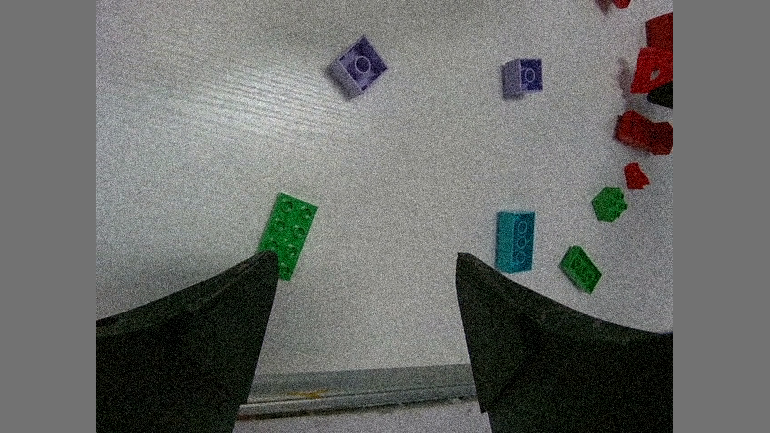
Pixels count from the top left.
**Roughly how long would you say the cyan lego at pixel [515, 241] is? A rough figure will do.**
about 6 centimeters

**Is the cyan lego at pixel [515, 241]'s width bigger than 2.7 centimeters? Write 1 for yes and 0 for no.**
1

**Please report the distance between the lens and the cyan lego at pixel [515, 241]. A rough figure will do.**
about 37 centimeters

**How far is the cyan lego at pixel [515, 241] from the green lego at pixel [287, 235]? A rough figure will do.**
about 23 centimeters

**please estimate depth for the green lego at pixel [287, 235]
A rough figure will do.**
about 28 centimeters

